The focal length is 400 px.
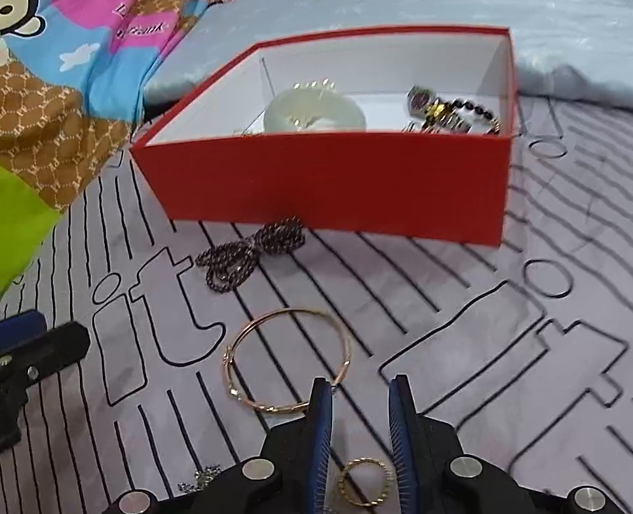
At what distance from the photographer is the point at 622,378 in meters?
0.129

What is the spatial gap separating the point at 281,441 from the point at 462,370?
9.5 cm

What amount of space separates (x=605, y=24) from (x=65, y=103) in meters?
0.659

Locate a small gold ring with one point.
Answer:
(365, 481)

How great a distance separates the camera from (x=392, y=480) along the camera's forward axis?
134 millimetres

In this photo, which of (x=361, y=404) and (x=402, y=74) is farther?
(x=402, y=74)

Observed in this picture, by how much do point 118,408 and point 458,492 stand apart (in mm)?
182

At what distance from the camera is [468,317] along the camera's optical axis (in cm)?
17.1

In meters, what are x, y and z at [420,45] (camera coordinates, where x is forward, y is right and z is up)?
(0.295, 0.080, 0.176)

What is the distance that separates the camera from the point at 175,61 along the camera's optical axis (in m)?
0.481

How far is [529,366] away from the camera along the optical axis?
0.483 ft

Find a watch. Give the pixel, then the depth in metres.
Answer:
(422, 103), 0.291 metres

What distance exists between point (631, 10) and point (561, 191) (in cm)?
47.5

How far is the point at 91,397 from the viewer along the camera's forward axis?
19.6cm

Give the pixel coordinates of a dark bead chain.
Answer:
(249,251)

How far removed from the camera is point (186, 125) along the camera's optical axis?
0.288 metres

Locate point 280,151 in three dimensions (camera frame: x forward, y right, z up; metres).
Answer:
(0.199, -0.019, 0.053)

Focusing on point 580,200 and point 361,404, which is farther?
point 580,200

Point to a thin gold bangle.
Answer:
(288, 359)

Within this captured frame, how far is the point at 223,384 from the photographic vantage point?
0.598ft

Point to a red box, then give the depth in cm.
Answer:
(331, 186), 20.6 cm

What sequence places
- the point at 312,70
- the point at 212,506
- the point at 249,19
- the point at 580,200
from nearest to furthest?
the point at 212,506, the point at 580,200, the point at 312,70, the point at 249,19

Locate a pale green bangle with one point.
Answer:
[314, 110]
